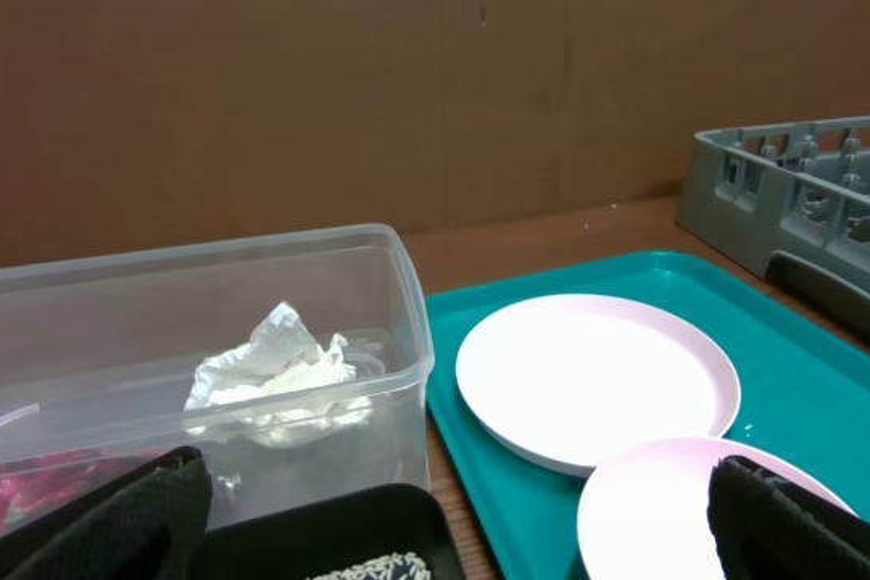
**Tell me which way, left or right, the TCP should go for the teal tray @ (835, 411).**
right

**How much more must the gripper move forward for its fingers to be level with the teal tray? In centimeters, please. Leave out the unit.**
19.8

